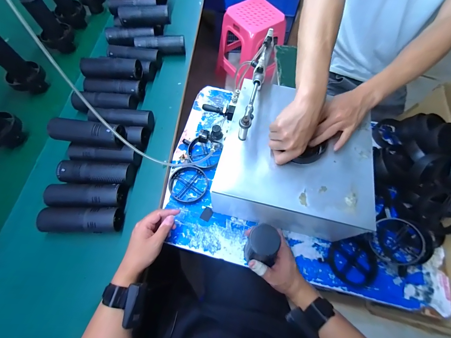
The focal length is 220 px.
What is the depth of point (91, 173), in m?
0.517
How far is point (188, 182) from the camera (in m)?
0.573
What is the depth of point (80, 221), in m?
0.462
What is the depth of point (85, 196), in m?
0.487
